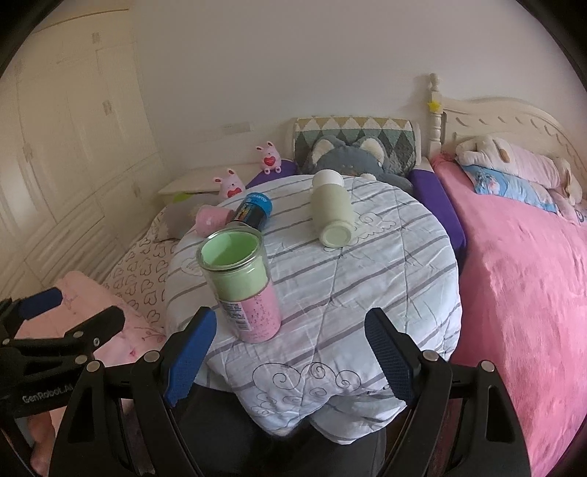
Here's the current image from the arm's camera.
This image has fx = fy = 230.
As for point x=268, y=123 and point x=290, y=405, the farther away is point x=268, y=123.
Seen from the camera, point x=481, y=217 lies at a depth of 59.6 cm.
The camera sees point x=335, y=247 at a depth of 38.0 cm.
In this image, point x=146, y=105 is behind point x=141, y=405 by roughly 138.7 cm.
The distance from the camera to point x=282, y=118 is 127.8 cm.
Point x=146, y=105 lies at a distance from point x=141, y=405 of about 232.1 cm.
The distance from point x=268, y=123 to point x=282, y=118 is 10.6 cm.
